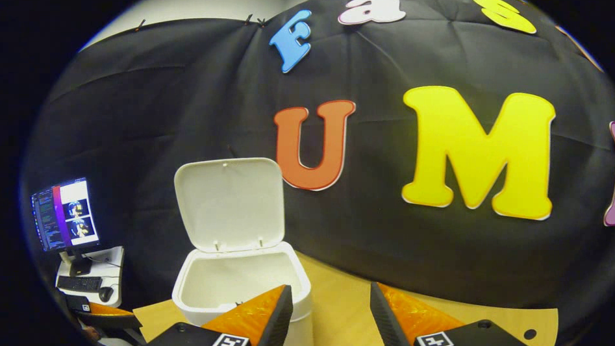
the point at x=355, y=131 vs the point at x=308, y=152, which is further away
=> point at x=308, y=152
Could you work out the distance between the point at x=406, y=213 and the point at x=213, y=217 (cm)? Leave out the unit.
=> 41
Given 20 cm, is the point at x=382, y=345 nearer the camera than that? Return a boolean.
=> false
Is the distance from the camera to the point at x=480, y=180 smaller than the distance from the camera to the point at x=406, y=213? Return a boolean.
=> true
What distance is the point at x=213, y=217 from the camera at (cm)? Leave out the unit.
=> 36
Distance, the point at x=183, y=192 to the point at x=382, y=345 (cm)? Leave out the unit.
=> 57
